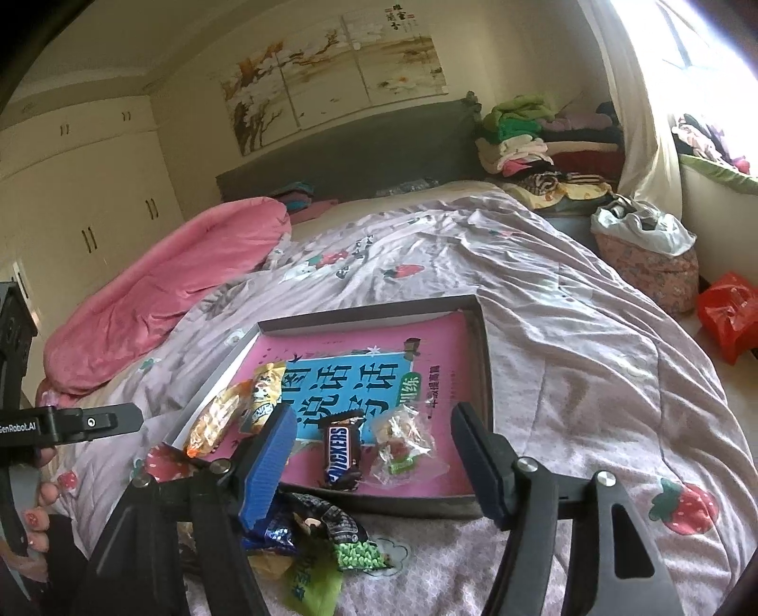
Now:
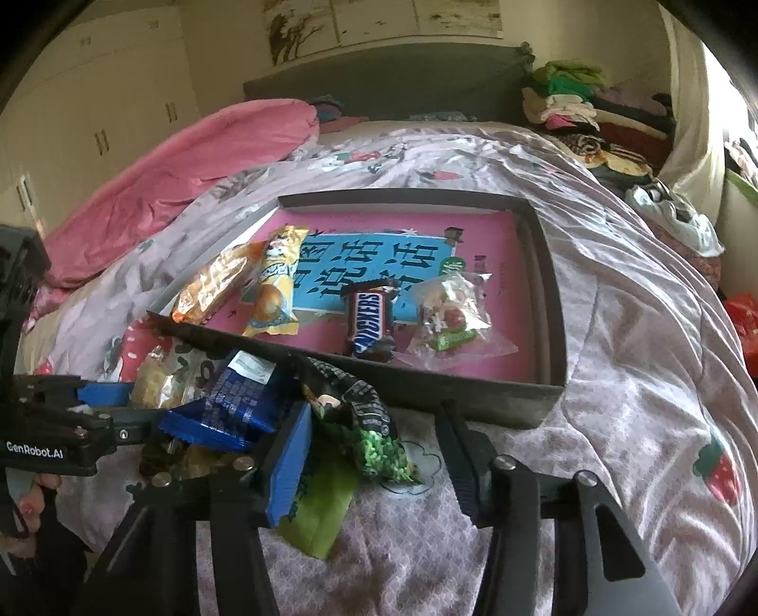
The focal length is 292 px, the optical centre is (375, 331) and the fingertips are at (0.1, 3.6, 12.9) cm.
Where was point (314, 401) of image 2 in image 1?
[302, 523]
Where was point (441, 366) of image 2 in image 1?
[396, 484]
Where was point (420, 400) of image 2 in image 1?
[383, 509]
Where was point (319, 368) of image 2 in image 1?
[301, 500]
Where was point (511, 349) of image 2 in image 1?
[444, 469]
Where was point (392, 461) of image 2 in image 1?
[365, 556]
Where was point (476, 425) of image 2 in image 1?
[431, 522]
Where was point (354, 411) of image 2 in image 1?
[329, 531]
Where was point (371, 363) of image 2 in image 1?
[339, 492]
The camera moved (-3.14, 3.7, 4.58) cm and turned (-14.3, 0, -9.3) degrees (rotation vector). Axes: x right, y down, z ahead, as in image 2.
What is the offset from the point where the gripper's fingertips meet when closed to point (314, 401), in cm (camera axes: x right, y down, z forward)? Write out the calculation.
Same point in image 1: (302, 523)
Lens distortion: too large to triangulate
Estimated depth ≈ 11.7 cm
Right of the camera = (x − centre x) × depth / focal length = (314 − 375) × 11.7 / 292 = -2.4 cm
Down from the camera = (y − centre y) × depth / focal length = (401 − 331) × 11.7 / 292 = 2.8 cm
Offset = (right, down, depth) − fingertips = (-2.4, 2.8, 11.7) − (0.1, 3.6, 12.9) = (-2.5, -0.8, -1.2) cm
Between the fingers? maybe
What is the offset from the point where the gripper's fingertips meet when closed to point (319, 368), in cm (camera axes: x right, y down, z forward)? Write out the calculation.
Same point in image 1: (301, 500)
Lens distortion: too large to triangulate
Estimated depth ≈ 12.2 cm
Right of the camera = (x − centre x) × depth / focal length = (319 − 375) × 12.2 / 292 = -2.3 cm
Down from the camera = (y − centre y) × depth / focal length = (368 − 331) × 12.2 / 292 = 1.5 cm
Offset = (right, down, depth) − fingertips = (-2.3, 1.5, 12.2) − (0.1, 3.6, 12.9) = (-2.4, -2.1, -0.7) cm
Between the fingers? no
